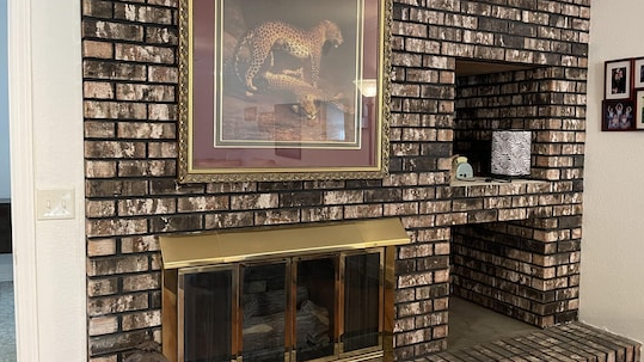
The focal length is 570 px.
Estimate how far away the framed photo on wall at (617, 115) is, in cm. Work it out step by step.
Edges: (601, 115), (634, 115)
Physical size ≈ 18.9 cm
Apparent size = 634 - 601 = 33 px
Distance = focal length × physical size / apparent size = 570 × 18.9 / 33 = 326.5 cm
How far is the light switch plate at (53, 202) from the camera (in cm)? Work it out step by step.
Edges: (36, 204), (75, 204)
Physical size ≈ 14.6 cm
Apparent size = 75 - 36 = 39 px
Distance = focal length × physical size / apparent size = 570 × 14.6 / 39 = 213.4 cm
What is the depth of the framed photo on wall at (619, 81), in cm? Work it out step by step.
Edges: (617, 59), (617, 99)
Physical size ≈ 22.2 cm
Apparent size = 99 - 59 = 40 px
Distance = focal length × physical size / apparent size = 570 × 22.2 / 40 = 316.4 cm
